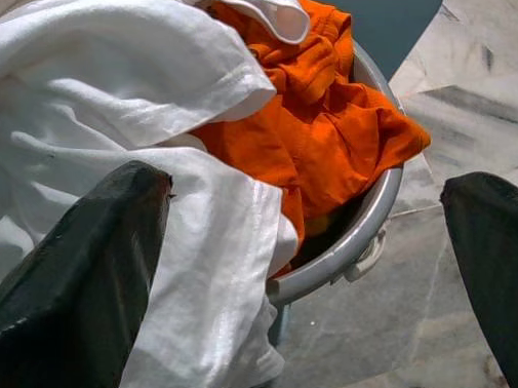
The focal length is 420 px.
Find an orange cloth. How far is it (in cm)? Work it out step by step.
Position in the image: (328, 134)
Endpoints: (218, 3), (361, 192)
Apparent size = √((361 - 218)² + (192 - 3)²) = 237 px
True size ≈ 17.1 cm
Depth = focal length × true size / apparent size = 420 × 17.1 / 237 = 30.3 cm
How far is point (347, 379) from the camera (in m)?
0.756
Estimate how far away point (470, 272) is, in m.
0.091
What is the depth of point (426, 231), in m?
0.929
